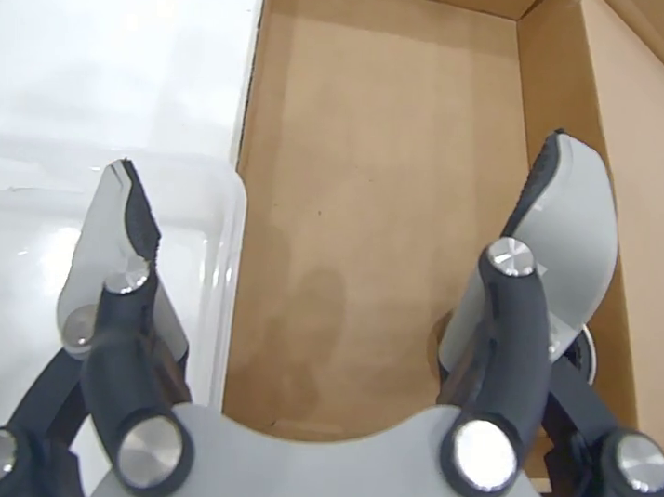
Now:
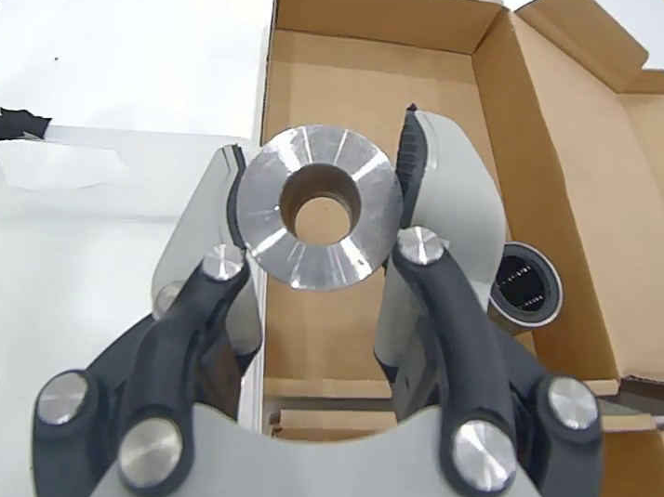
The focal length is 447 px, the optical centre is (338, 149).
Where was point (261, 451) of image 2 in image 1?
on the gripper
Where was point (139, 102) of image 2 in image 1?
[99, 59]
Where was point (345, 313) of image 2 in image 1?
[333, 346]
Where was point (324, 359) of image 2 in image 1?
[303, 401]
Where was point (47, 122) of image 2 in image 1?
out of view
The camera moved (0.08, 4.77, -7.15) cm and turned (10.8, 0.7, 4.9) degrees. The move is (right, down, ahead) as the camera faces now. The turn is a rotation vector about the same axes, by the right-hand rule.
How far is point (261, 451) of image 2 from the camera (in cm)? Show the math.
Same point in image 1: it moves with the camera, so can't triangulate
Depth ~ 5.9 cm
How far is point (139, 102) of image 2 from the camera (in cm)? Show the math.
Same point in image 1: (99, 59)
Lens distortion: small
Corrected for the turn = (99, 59) rotated by (-10.8, -0.7, -4.9) degrees = (93, 165)
Disparity in y = 165 - 102 = 63 px
Pixels from centre = 165 - 149 = 16 px
Depth = (focal length * move down - pixels from centre * move ahead) / disparity = (447 * 4.77 - 16 * (-7.15)) / 63 = (2132.19 - (-114.4)) / 63 = 2246.59 / 63 = 35.7 cm
